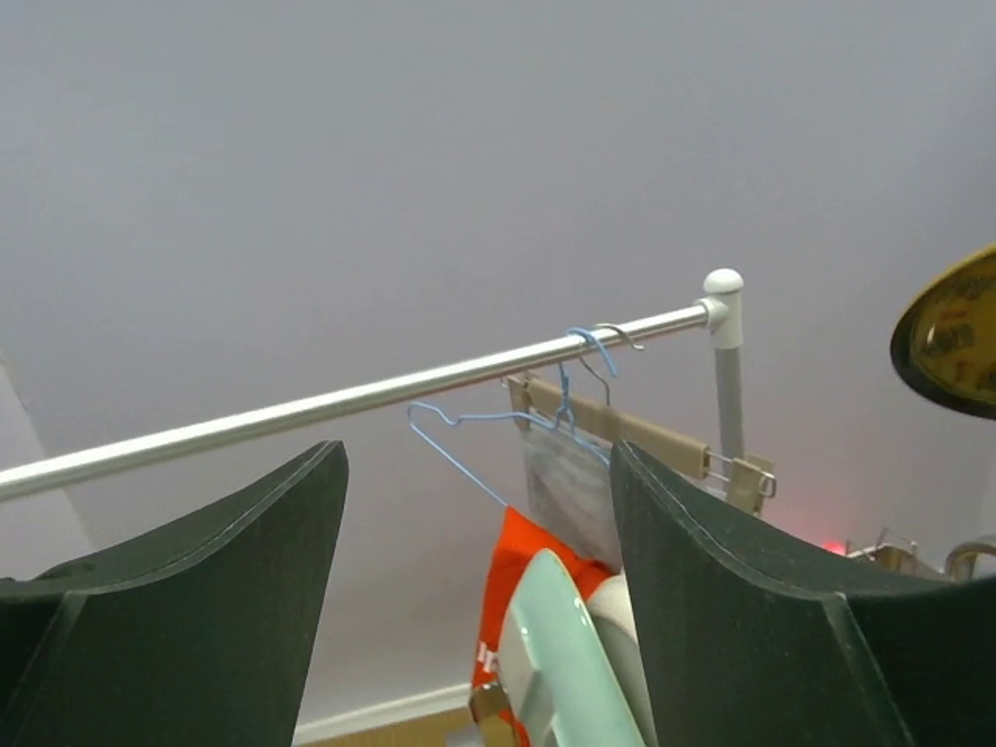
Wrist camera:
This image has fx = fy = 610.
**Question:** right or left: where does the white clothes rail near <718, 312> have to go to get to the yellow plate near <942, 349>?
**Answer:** right

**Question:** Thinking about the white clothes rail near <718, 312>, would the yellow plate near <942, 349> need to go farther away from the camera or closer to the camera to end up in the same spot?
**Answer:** farther

